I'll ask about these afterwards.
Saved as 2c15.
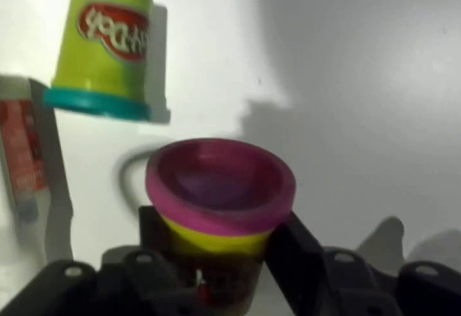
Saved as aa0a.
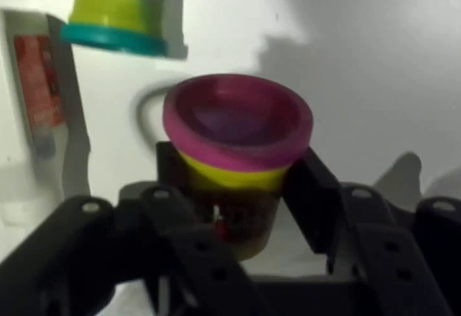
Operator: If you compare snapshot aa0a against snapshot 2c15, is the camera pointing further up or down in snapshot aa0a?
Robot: down
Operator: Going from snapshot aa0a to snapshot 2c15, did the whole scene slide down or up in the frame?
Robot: down
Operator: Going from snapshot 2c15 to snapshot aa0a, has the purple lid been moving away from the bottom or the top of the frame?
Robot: the bottom
